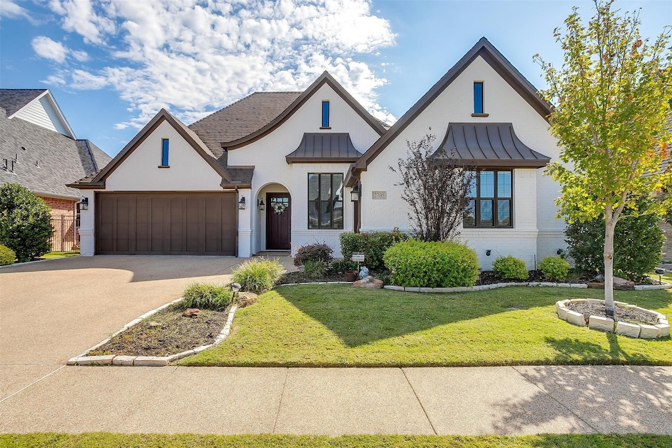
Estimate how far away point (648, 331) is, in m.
4.559
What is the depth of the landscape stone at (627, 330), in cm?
464.8
